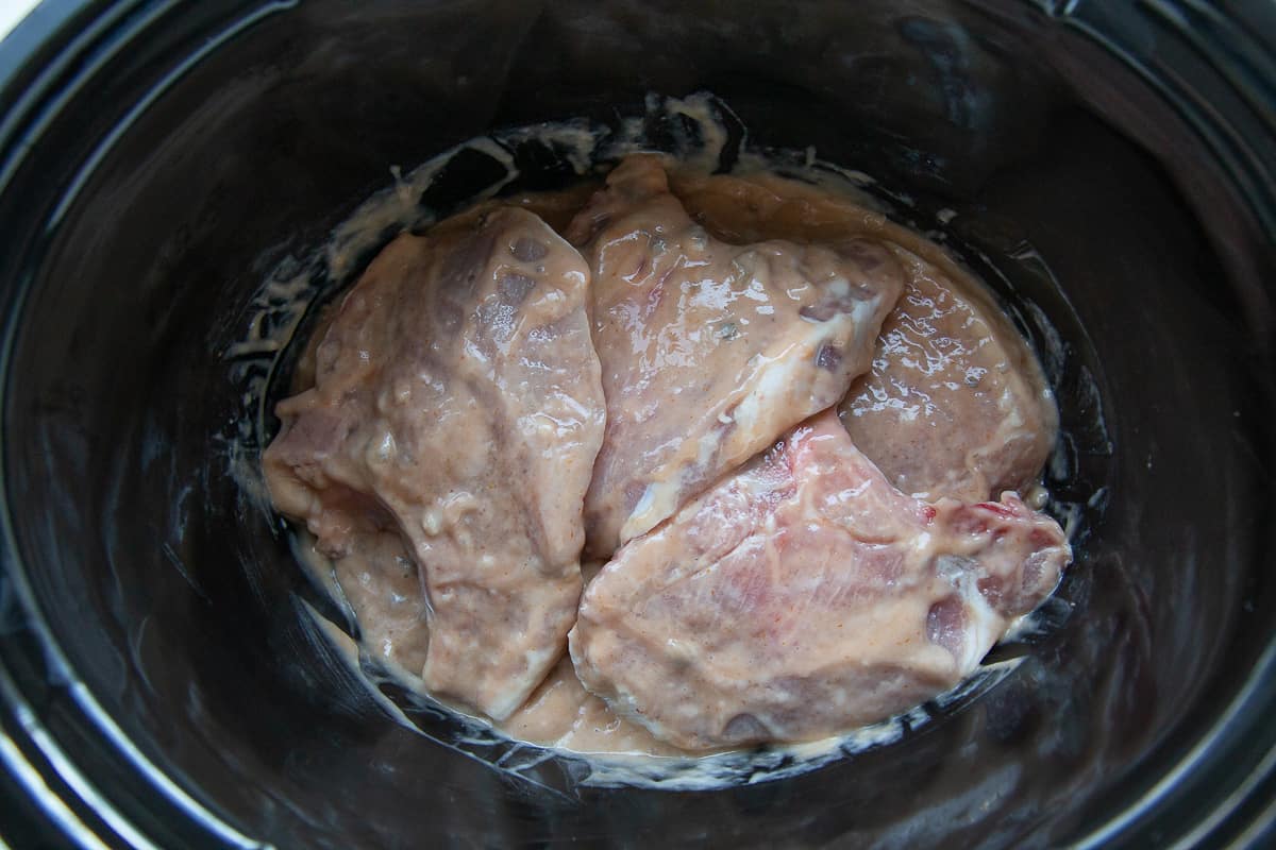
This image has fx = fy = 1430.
Operator: Looking at the picture, what's the actual width of the raw pork chop at column 458, row 442 in centimetres? Digits only.
Robot: 9.9
Operator: What's the overall length of the raw pork chop at column 458, row 442 in centimetres? Digits only.
Robot: 14.5
Operator: What's the range from the camera to the raw pork chop at column 458, row 442 in centimetres? Digits only.
Robot: 42.0
